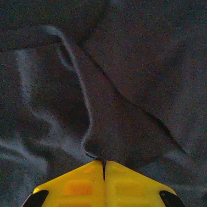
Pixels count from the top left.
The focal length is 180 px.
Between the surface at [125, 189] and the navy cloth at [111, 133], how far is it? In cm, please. That's roughly 4.5 cm.
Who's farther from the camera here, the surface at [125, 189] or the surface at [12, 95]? Probably the surface at [12, 95].
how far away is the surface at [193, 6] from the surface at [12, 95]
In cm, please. It comes to 11.4 cm.
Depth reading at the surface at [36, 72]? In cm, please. The camera is 9.4 cm from the surface at [36, 72].
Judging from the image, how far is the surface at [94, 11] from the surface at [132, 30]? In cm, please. Around 2.3 cm.
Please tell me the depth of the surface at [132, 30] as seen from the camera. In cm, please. About 10.0 cm.
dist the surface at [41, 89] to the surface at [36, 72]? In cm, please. They're about 1.0 cm apart.
